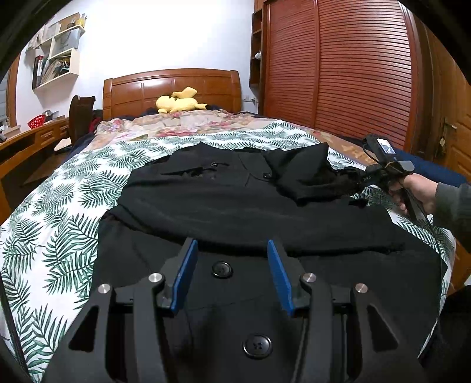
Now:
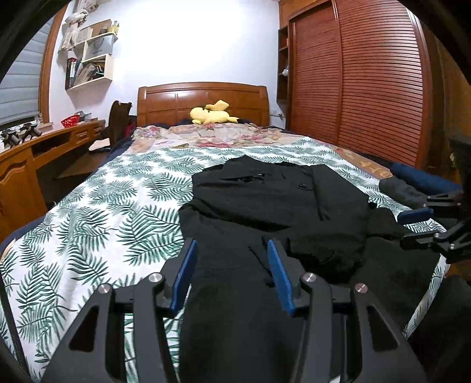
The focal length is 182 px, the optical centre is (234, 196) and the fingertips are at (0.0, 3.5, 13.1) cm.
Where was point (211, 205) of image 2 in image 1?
[133, 213]
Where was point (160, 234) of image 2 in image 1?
[79, 253]
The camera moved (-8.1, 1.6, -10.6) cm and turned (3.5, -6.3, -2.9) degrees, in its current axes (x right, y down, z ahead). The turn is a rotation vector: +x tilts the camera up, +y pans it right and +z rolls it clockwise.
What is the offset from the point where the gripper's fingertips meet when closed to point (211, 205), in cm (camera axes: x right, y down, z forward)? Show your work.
Same point in image 1: (133, 213)
Lens distortion: too large to triangulate
Estimated depth: about 36.1 cm
Right of the camera = (x - centre x) * depth / focal length = (211 - 234) * 36.1 / 182 = -4.6 cm
Down from the camera = (y - centre y) * depth / focal length = (205 - 196) * 36.1 / 182 = 1.8 cm
From the fingertips = (right, down, depth) - fingertips = (-4.6, 1.8, 36.1) - (0.0, 3.5, 13.1) = (-4.6, -1.7, 23.0) cm
Is that point where the fingertips would close? no
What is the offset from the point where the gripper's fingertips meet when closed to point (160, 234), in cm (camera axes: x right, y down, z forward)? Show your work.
Same point in image 1: (79, 253)
Lens distortion: too large to triangulate
Estimated depth: about 31.3 cm
Right of the camera: about -13.8 cm
Down from the camera: about 7.2 cm
From the fingertips = (right, down, depth) - fingertips = (-13.8, 7.2, 31.3) - (0.0, 3.5, 13.1) = (-13.8, 3.7, 18.2) cm
Is that point where the fingertips would close? no
